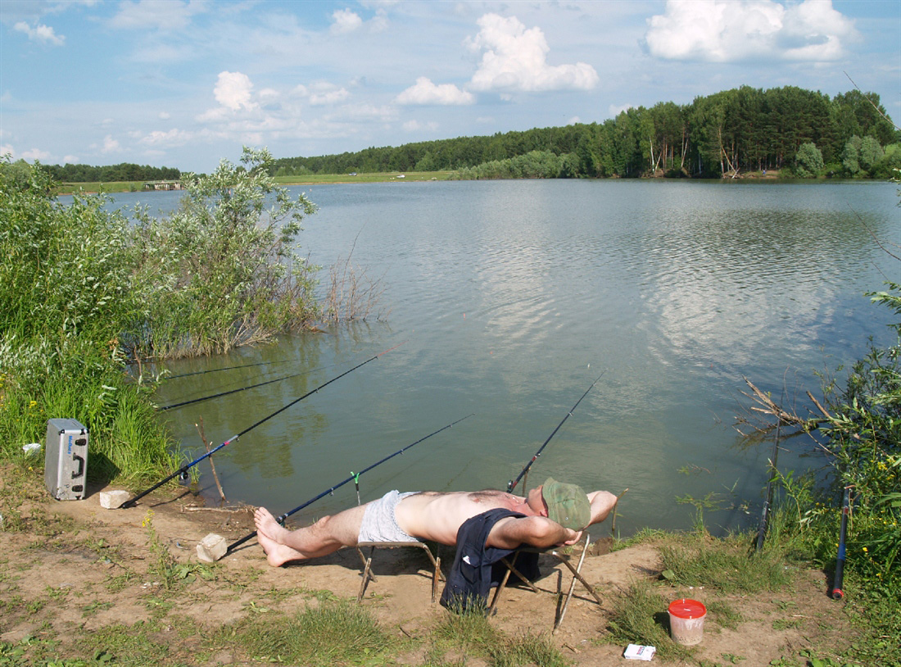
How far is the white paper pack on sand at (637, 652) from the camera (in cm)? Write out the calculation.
Endpoints: (624, 651), (654, 654)
Physical span ≈ 16.3 cm
Apparent span = √((654 − 624)² + (654 − 651)²) = 30 px
Focal length ≈ 700 px
Depth = focal length × physical span / apparent span = 700 × 16.3 / 30 = 380.3 cm
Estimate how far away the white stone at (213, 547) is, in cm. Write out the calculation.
Endpoints: (196, 548), (227, 548)
Physical span ≈ 23.8 cm
Apparent span = 227 − 196 = 31 px
Depth = focal length × physical span / apparent span = 700 × 23.8 / 31 = 537.4 cm
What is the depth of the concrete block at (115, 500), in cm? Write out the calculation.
Endpoints: (99, 500), (130, 498)
Physical span ≈ 27.3 cm
Apparent span = √((130 − 99)² + (500 − 498)²) = 31 px
Depth = focal length × physical span / apparent span = 700 × 27.3 / 31 = 616.5 cm
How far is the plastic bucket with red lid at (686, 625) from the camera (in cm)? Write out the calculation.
Endpoints: (687, 598), (687, 646)
Physical span ≈ 26.3 cm
Apparent span = 646 − 598 = 48 px
Depth = focal length × physical span / apparent span = 700 × 26.3 / 48 = 383.5 cm
